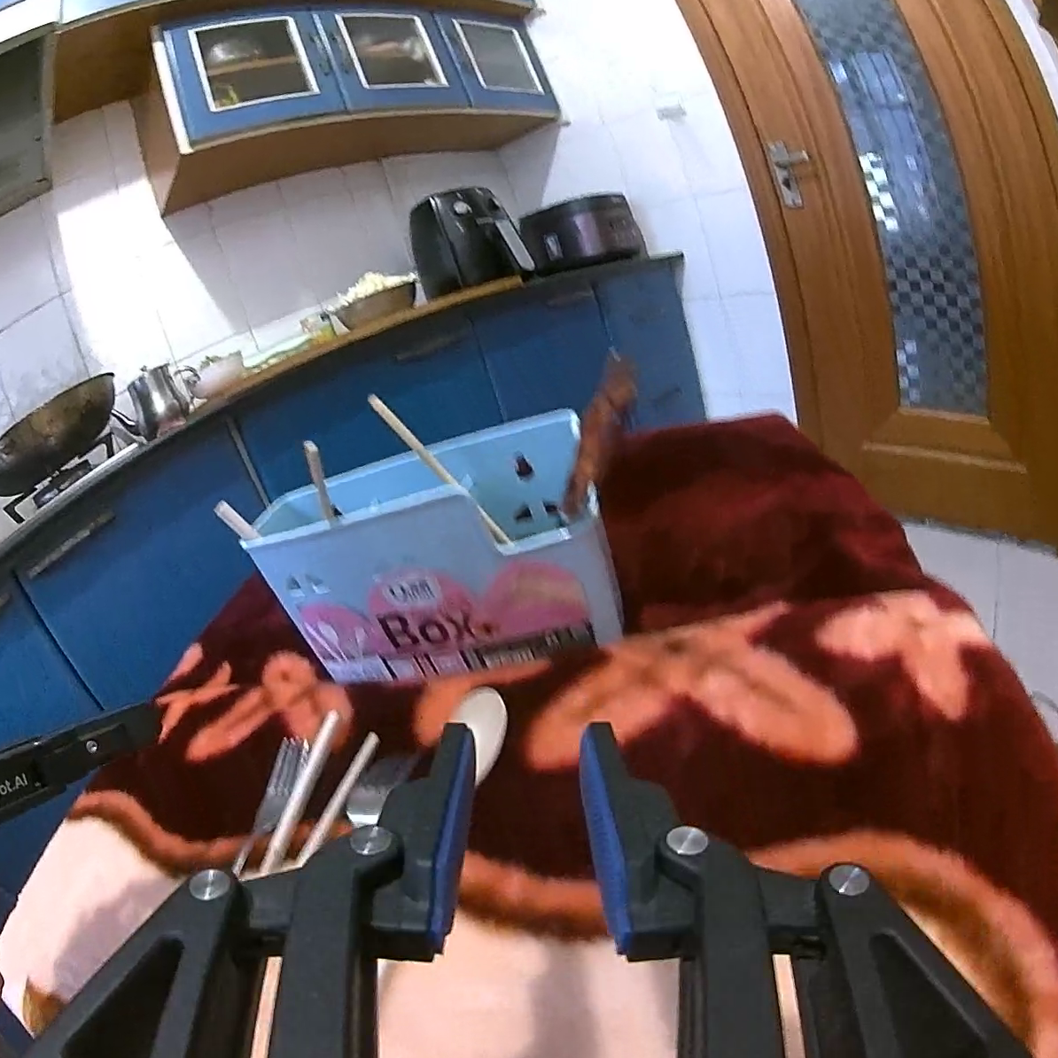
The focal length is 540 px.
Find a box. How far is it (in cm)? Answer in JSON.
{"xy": [400, 591], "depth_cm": 26.8}
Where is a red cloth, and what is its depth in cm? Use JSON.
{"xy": [820, 707], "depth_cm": 19.5}
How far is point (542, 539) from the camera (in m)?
0.246
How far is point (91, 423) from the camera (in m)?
0.647
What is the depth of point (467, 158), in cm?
128.1
